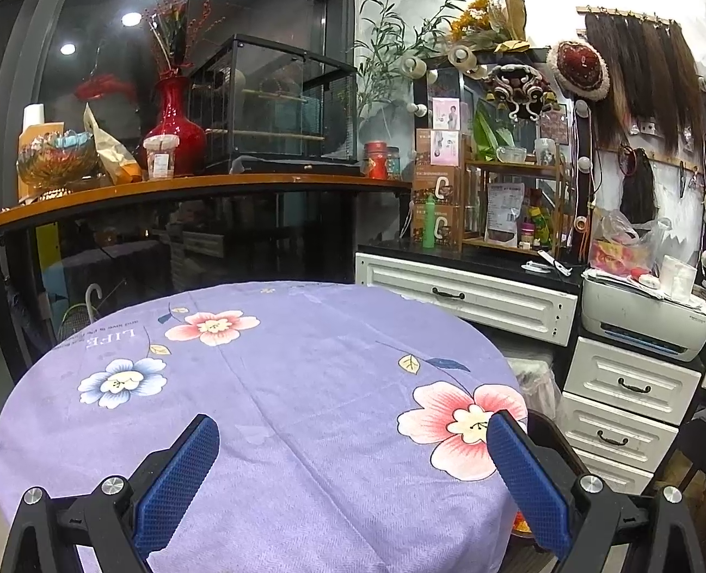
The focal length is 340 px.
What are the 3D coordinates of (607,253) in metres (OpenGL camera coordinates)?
(0.700, 0.111, -0.724)

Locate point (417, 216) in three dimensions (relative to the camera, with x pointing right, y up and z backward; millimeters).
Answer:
(259, 287, -1324)

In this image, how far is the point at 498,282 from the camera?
0.894 m

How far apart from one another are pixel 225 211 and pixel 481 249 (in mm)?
1754

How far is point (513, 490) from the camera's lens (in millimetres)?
81

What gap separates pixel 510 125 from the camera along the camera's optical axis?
1.058m

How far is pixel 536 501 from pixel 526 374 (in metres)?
0.914

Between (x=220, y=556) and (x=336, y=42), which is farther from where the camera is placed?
(x=336, y=42)

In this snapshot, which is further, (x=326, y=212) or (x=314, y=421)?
(x=326, y=212)

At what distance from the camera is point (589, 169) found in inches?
34.82

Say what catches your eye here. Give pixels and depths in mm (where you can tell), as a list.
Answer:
- bin (526, 532)
- orange shelf (177, 184): 708 mm
- red vase (172, 130)
- cloth (270, 391): 358 mm

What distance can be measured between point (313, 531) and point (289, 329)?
0.372m

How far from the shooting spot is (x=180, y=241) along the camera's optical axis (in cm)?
239.1

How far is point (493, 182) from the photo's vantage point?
1088mm

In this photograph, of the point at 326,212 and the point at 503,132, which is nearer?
the point at 503,132

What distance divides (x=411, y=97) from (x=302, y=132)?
530 mm

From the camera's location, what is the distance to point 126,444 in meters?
0.243

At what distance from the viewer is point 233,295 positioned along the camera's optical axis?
71.6cm
